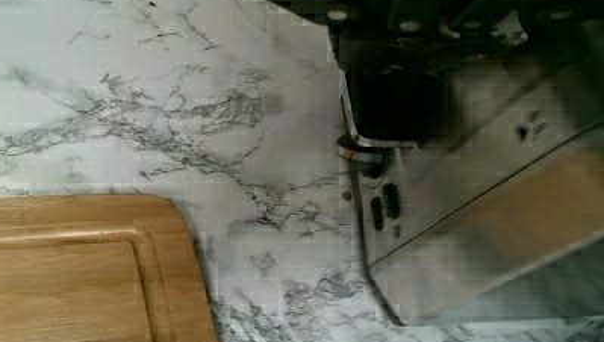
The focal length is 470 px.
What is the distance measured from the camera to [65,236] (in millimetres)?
207

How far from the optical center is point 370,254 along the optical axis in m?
0.224

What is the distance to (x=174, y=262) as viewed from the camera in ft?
0.699

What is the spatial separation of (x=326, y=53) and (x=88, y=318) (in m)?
0.216

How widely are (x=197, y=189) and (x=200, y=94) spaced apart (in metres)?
0.062

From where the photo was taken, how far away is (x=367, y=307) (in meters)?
0.246

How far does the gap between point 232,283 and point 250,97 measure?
11.5 cm

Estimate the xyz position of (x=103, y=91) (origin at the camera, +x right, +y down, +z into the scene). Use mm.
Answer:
(-112, -45, 264)

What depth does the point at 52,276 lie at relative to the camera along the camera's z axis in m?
0.198

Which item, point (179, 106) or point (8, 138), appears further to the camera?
point (179, 106)

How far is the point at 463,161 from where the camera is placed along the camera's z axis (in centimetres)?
15.9

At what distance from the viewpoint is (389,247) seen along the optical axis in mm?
206

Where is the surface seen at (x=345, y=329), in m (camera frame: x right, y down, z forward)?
(0.022, 0.080, 0.239)

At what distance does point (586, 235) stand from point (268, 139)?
18.3cm

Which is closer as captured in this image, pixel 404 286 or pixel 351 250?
pixel 404 286

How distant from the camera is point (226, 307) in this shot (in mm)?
228

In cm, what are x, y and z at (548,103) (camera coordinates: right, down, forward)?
(6.7, -1.8, 12.7)

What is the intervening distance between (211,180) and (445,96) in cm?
13.8

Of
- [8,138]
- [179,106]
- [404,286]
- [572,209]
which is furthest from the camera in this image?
[179,106]

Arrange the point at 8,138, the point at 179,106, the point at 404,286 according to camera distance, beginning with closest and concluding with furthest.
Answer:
the point at 404,286, the point at 8,138, the point at 179,106

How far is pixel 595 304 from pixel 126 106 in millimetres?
303

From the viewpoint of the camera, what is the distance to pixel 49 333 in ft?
0.619

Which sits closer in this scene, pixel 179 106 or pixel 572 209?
pixel 572 209
